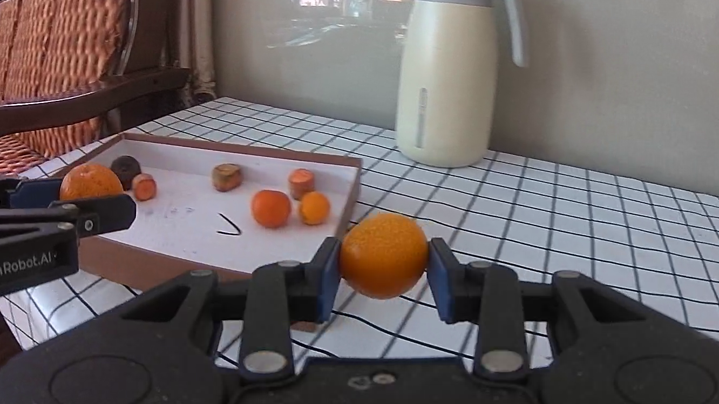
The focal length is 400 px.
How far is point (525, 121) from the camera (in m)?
0.60
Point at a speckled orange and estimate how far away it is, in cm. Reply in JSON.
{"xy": [91, 183], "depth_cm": 16.8}
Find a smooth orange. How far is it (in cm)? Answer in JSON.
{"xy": [382, 254], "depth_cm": 12.6}
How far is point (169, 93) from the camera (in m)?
0.78
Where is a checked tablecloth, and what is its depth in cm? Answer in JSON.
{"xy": [611, 218], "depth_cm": 42.1}
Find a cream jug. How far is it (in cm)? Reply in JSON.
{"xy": [449, 77], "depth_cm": 49.1}
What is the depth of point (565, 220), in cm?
41.6
